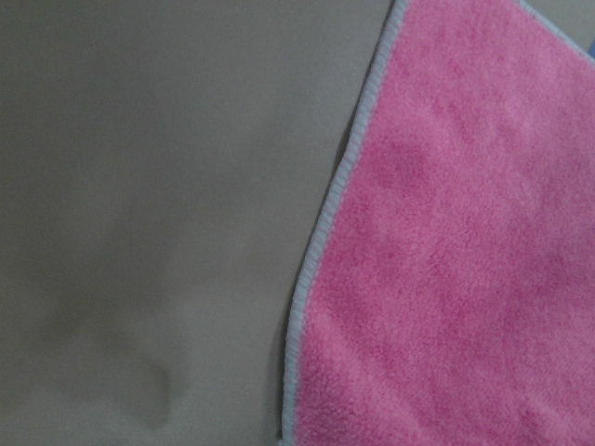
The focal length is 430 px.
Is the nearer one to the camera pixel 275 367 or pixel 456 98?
pixel 275 367

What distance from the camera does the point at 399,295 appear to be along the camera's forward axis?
201mm

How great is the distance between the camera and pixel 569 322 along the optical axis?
25.3cm

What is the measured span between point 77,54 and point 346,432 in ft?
0.59

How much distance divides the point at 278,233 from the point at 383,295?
0.192 feet

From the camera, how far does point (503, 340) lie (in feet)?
0.75

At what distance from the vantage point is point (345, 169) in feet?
0.62

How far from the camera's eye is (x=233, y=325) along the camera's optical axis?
17.3cm

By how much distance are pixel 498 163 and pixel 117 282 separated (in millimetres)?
188

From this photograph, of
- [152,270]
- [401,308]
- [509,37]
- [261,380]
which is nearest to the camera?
[152,270]

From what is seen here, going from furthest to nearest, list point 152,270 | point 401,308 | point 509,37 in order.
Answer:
point 509,37
point 401,308
point 152,270

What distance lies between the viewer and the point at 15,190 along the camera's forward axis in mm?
140

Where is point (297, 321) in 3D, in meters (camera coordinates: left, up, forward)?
(0.000, -0.041, 0.182)

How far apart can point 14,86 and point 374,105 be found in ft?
0.45

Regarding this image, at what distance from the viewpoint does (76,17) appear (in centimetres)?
14.4

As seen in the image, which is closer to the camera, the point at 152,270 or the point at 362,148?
the point at 152,270

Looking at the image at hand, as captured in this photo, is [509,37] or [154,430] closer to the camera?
[154,430]

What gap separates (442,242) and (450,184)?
1.13 inches

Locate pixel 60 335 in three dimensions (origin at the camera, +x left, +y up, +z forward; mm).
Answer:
(81, -38, 148)

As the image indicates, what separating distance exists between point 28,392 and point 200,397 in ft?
0.19

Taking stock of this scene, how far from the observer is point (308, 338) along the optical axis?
0.18m

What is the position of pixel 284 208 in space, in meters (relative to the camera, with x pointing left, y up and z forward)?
(0.005, 0.007, 0.179)

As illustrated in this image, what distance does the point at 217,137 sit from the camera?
0.544 ft
